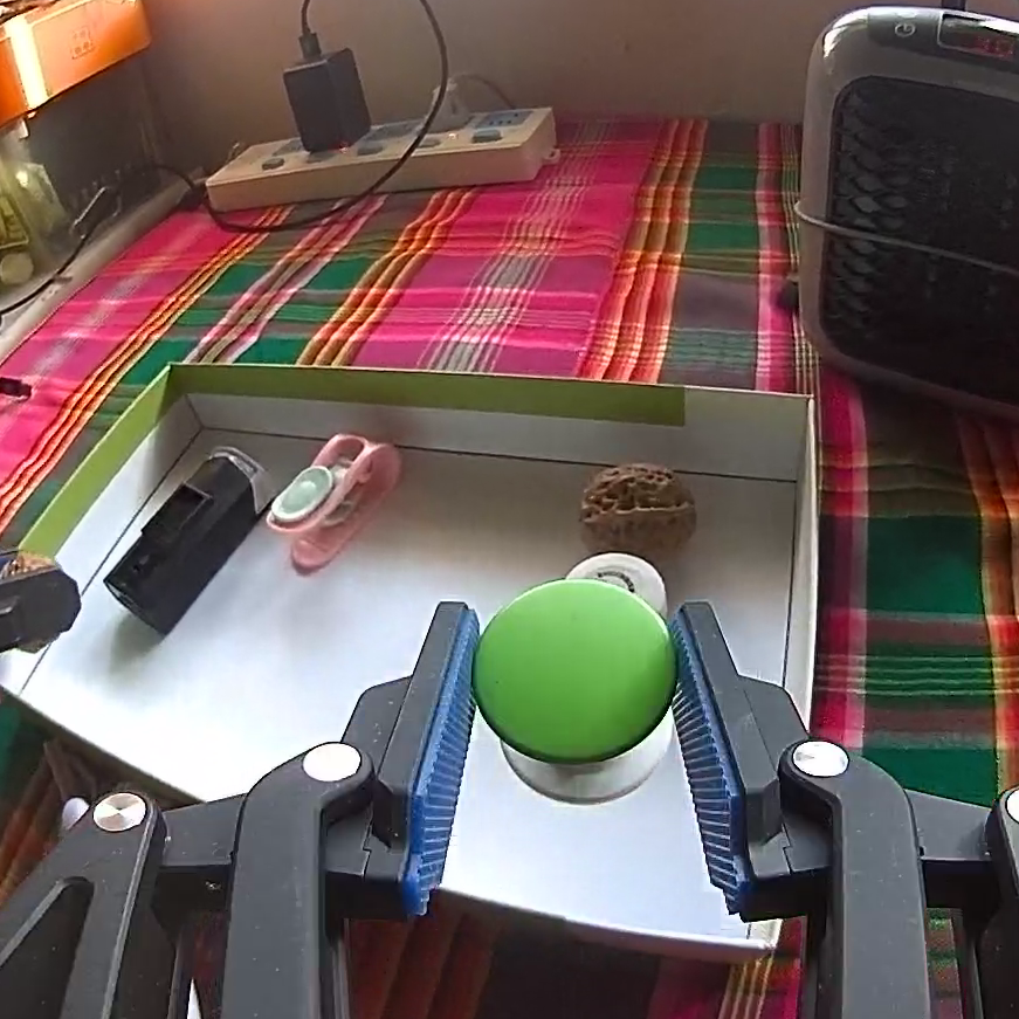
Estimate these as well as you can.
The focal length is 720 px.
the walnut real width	3 cm
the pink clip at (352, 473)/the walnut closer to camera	the walnut
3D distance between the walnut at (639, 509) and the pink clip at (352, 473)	9 cm
